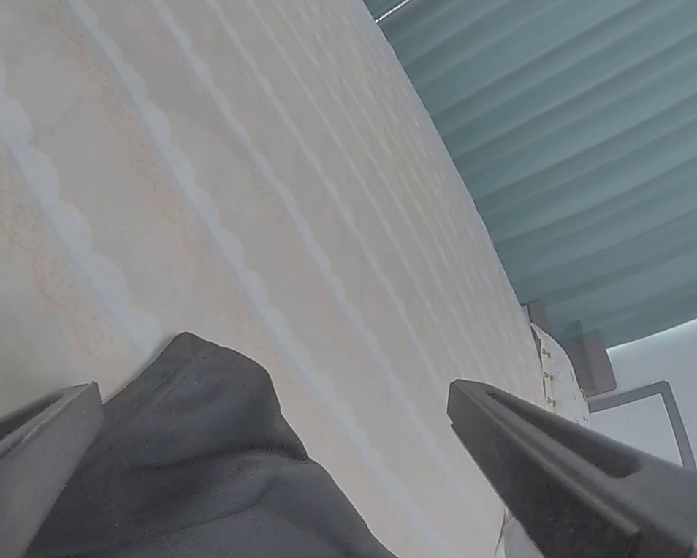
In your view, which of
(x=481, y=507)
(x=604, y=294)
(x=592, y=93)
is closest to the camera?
(x=481, y=507)

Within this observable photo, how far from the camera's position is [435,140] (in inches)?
37.68

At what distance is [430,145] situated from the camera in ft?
2.81

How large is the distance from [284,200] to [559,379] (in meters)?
1.22

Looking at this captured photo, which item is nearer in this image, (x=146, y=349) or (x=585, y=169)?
(x=146, y=349)

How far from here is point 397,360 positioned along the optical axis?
0.37 m

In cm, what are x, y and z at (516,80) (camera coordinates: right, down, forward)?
(62.2, -66.5, 119.5)

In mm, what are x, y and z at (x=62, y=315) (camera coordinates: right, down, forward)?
(-111, 19, 125)

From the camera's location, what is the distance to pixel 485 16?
1.10m

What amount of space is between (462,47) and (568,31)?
14.89 inches

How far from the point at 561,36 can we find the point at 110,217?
147.5 centimetres

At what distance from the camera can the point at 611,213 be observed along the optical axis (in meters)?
1.35

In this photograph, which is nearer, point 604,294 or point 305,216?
point 305,216

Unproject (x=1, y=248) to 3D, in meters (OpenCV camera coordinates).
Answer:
(-0.130, -0.006, 0.106)

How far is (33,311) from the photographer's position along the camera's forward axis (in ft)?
0.38

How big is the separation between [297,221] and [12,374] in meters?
0.22

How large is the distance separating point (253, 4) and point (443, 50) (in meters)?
1.11

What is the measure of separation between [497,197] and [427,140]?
0.71 meters

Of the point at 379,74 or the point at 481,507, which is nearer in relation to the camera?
the point at 481,507

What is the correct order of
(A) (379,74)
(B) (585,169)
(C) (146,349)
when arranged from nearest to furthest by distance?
(C) (146,349) < (A) (379,74) < (B) (585,169)

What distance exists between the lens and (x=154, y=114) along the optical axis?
0.19 metres

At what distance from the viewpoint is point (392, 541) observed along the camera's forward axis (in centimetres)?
28.3

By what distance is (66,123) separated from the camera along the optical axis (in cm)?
13.7
